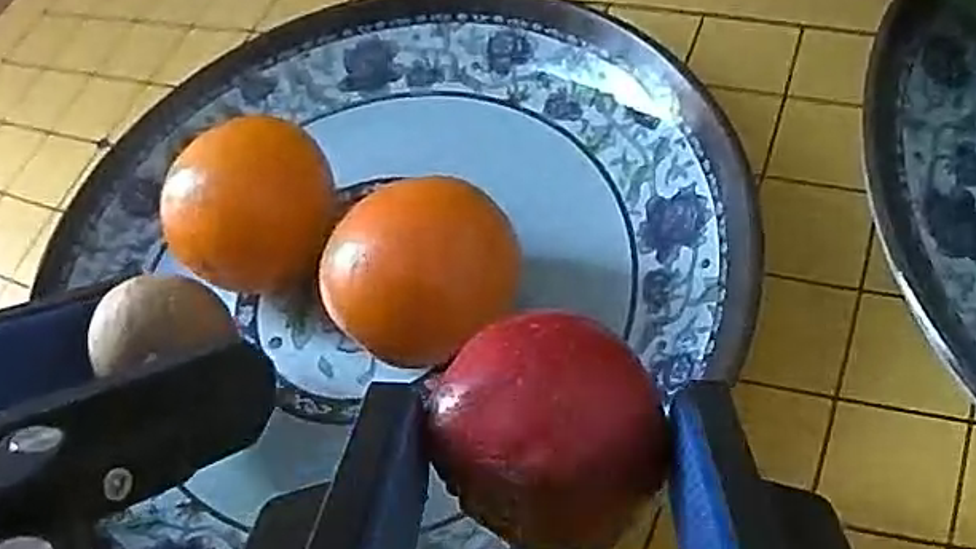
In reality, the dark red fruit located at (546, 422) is one inch wide.
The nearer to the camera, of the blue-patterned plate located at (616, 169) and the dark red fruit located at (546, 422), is the dark red fruit.
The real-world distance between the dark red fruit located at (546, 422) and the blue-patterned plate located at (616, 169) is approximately three inches.
